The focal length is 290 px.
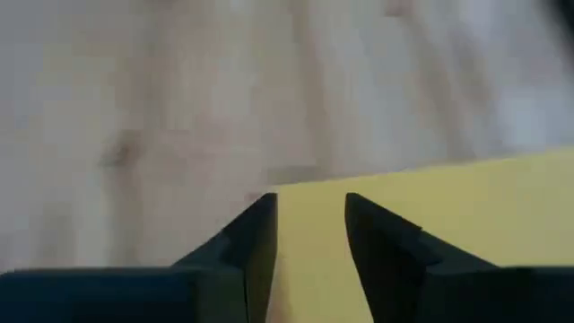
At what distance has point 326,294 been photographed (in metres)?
0.177

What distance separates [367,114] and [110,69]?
0.604ft

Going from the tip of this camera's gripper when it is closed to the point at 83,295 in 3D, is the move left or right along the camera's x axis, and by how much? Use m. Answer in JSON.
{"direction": "left", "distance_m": 0.034}

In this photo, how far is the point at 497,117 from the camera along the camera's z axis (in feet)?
0.883

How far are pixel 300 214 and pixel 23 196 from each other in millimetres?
153

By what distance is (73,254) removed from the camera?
0.490ft

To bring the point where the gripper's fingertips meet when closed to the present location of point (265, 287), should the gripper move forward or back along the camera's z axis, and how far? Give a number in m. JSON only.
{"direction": "back", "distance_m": 0.027}

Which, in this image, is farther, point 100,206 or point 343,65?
point 343,65

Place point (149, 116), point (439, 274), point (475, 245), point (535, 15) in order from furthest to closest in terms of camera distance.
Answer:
1. point (535, 15)
2. point (475, 245)
3. point (149, 116)
4. point (439, 274)

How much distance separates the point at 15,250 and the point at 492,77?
0.391 m

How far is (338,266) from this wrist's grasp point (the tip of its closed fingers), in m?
0.092

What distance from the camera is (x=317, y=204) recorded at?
7.66 inches

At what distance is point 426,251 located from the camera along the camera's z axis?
0.210ft

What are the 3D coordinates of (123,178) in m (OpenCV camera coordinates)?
(-0.095, 0.009, 0.168)

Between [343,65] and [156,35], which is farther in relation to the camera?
[343,65]

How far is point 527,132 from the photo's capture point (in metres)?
0.274

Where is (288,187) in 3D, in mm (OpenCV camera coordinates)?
(1, 16, 193)

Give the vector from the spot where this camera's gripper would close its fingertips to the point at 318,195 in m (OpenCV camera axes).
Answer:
(0.011, 0.003, 0.087)

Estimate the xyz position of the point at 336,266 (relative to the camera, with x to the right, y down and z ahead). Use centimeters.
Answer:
(3.2, 6.5, 18.4)

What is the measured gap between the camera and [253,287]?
0.066 meters

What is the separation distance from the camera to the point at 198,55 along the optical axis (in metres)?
0.208

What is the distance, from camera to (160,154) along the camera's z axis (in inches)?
7.00

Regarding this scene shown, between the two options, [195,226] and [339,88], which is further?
[339,88]

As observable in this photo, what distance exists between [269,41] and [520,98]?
25.6 centimetres

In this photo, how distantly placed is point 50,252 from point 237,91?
5.57 inches

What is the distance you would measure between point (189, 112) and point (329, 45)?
130 mm

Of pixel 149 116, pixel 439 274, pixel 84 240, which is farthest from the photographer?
pixel 149 116
